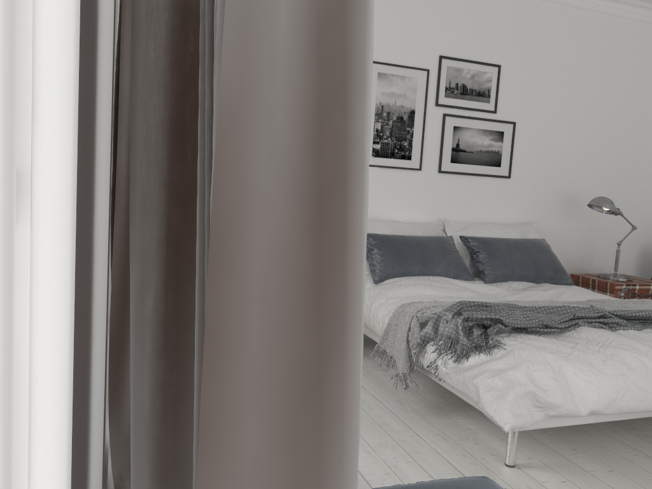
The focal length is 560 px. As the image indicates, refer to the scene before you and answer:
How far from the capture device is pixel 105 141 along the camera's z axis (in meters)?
1.06

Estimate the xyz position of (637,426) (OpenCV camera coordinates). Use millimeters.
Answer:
(1694, 990, 3075)

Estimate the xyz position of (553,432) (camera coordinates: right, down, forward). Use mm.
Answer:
(1180, 972, 2928)

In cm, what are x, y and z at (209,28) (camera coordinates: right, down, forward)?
(-10, -19, 50)

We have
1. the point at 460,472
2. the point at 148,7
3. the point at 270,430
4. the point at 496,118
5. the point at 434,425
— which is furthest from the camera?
the point at 496,118

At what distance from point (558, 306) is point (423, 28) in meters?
2.53

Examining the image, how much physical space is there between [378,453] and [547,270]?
7.92 feet

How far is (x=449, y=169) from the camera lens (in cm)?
473

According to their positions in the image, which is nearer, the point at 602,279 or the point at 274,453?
the point at 274,453

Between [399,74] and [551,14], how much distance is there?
5.18 feet

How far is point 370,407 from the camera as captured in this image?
10.2 ft

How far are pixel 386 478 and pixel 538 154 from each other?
3.60m

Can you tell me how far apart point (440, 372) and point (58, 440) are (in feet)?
8.71

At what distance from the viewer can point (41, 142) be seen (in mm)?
198

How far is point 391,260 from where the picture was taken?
12.9 ft

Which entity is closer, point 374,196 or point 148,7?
point 148,7

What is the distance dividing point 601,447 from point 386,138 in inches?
105

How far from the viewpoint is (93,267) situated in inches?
28.2

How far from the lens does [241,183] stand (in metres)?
0.26

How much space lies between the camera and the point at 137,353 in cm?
72

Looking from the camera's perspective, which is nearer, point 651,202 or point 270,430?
point 270,430

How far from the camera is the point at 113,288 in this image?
1.62 metres

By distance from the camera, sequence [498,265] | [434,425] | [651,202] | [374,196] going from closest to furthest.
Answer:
1. [434,425]
2. [498,265]
3. [374,196]
4. [651,202]
